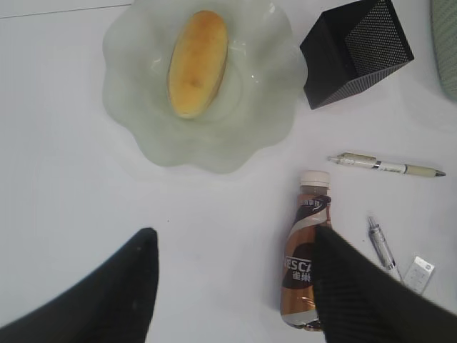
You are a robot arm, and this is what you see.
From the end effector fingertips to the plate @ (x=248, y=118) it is 31.1 cm.
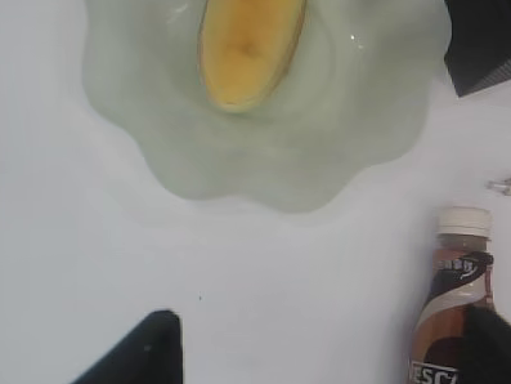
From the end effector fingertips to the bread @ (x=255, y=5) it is 27.8 cm.
